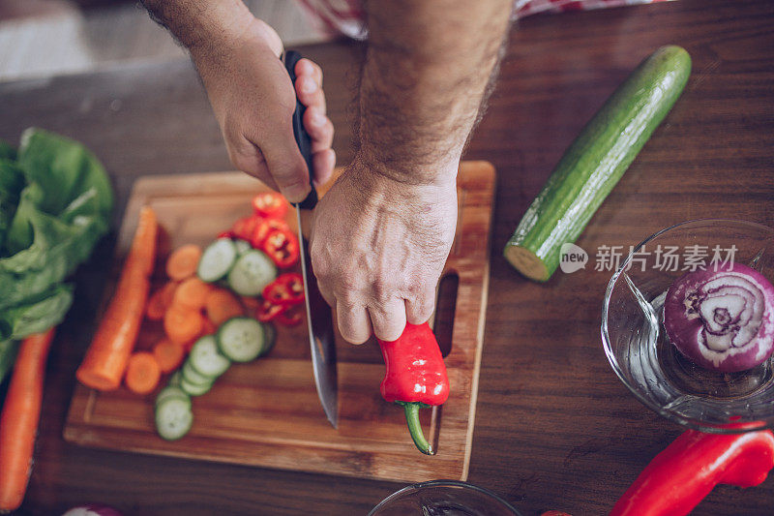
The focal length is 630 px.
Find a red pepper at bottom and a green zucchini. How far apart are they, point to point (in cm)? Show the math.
Red pepper at bottom: at (414, 377), depth ≈ 43.0 cm
Green zucchini: at (597, 162), depth ≈ 46.5 cm
Offset in the image plane ≈ 20.3 cm
Depth offset = 46.5 − 43.0 = 3.5 cm
Distance = √(offset in the image plane² + depth offset²) = √(20.3² + 3.5²) = 20.6 cm
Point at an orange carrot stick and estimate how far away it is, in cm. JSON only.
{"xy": [122, 311], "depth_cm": 55.1}
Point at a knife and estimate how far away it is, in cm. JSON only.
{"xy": [311, 283], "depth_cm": 46.5}
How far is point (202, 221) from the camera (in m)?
0.59
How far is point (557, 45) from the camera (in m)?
0.56
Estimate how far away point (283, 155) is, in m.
0.46
